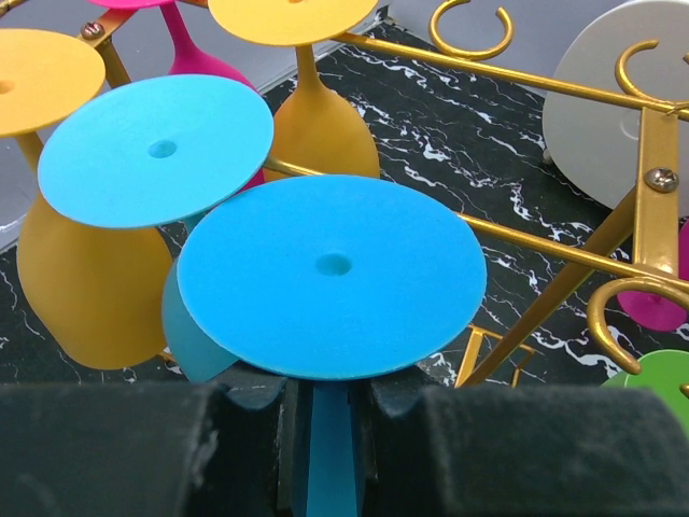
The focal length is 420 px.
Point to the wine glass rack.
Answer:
[654, 217]

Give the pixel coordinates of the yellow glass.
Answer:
[92,281]

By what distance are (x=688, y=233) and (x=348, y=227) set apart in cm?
42.9

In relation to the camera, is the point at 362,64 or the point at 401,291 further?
the point at 362,64

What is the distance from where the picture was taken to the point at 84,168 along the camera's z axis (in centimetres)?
13.0

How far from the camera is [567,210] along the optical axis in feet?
1.828

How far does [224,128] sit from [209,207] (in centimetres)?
3.4

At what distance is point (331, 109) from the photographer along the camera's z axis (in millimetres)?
231

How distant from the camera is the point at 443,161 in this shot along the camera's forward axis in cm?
60.6

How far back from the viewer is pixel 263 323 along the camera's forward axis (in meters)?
0.092

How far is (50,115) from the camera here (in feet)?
0.480

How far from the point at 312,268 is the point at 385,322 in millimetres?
23

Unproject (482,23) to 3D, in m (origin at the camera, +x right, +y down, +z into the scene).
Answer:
(0.257, -0.418, 0.734)

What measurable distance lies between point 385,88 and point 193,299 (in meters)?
0.680

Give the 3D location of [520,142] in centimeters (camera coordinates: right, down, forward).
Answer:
(27.5, -17.8, 62.8)

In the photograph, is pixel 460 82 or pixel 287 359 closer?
pixel 287 359

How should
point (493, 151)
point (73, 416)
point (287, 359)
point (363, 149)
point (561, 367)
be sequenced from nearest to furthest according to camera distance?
1. point (73, 416)
2. point (287, 359)
3. point (363, 149)
4. point (561, 367)
5. point (493, 151)

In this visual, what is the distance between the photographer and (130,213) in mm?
119

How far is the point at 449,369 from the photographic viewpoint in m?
0.438
